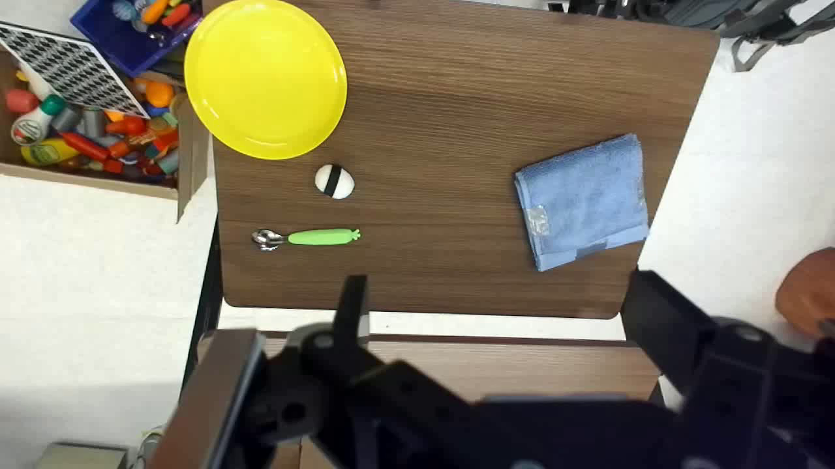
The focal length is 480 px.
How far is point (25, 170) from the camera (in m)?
1.055
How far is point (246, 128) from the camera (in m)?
0.579
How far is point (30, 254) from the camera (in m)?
1.341
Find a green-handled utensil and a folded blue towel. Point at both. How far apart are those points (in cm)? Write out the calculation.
Green-handled utensil: at (323, 236), depth ~ 66.1 cm
Folded blue towel: at (582, 200), depth ~ 65.5 cm
Difference in the image plane ~ 36.0 cm
Depth difference = 66.1 - 65.5 = 0.6 cm
Distance = sqrt(difference in the image plane**2 + depth difference**2) = sqrt(36.0**2 + 0.6**2) = 36.0 cm
